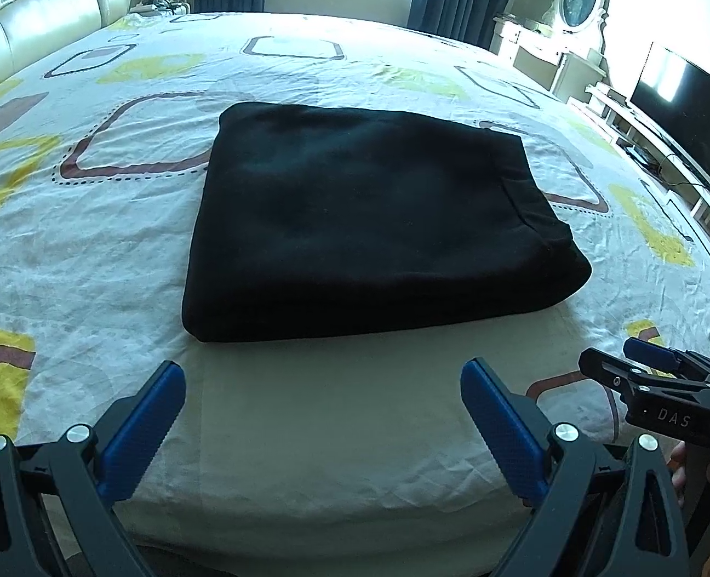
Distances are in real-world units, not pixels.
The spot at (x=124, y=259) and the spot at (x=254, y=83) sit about 409 mm from each other.
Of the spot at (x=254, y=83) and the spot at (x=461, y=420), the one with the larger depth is the spot at (x=254, y=83).
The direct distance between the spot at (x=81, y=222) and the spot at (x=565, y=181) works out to 619 mm.
